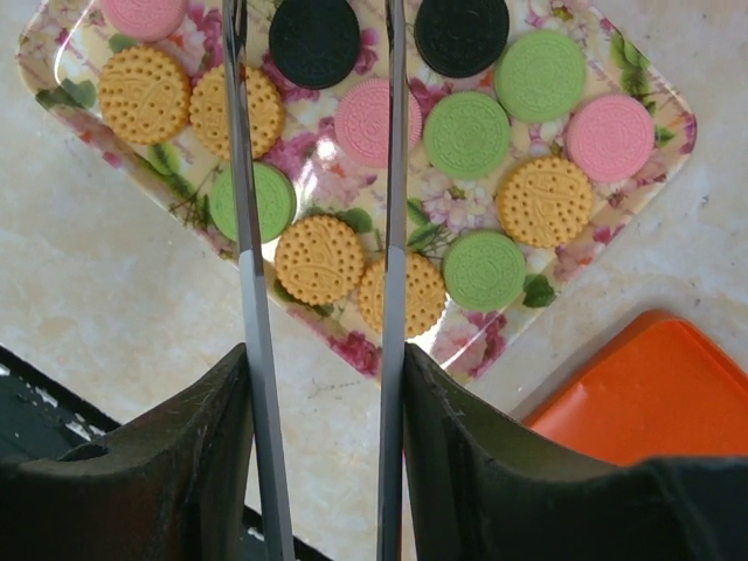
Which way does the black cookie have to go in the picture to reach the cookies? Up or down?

down

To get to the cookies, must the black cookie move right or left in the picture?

right

